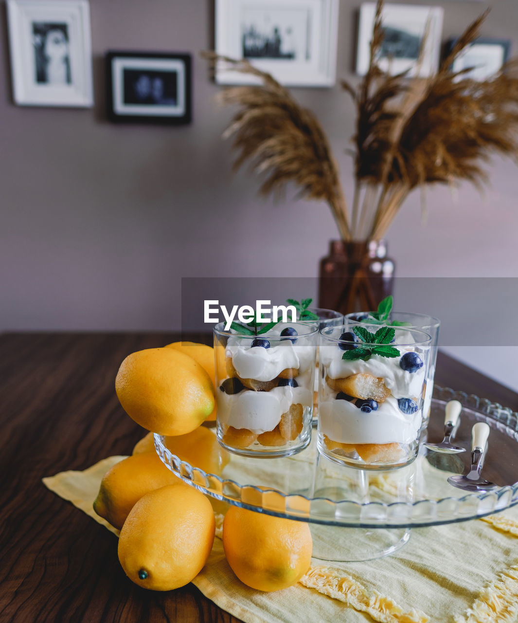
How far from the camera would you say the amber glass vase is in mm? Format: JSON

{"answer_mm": 1045}

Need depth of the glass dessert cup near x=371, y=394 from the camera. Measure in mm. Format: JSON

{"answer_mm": 523}

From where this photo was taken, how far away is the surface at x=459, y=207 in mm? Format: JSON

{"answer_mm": 1334}

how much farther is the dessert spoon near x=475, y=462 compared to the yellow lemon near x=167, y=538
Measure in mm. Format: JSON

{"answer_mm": 92}

